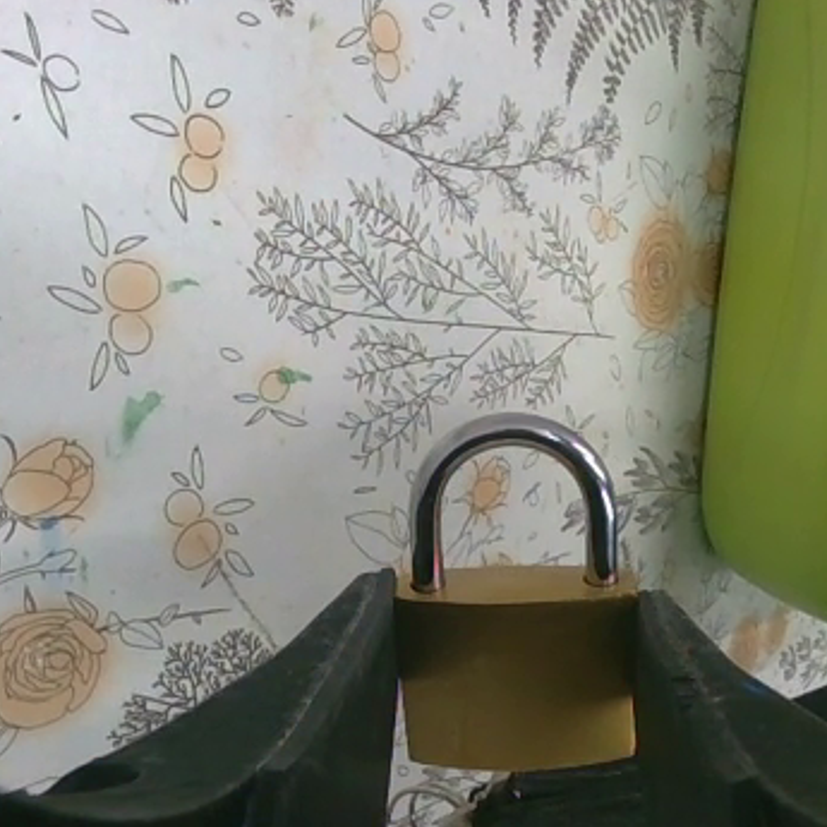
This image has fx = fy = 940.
Question: What's the small brass padlock's width?
Answer: Edge to edge, the small brass padlock spans 1.3 in.

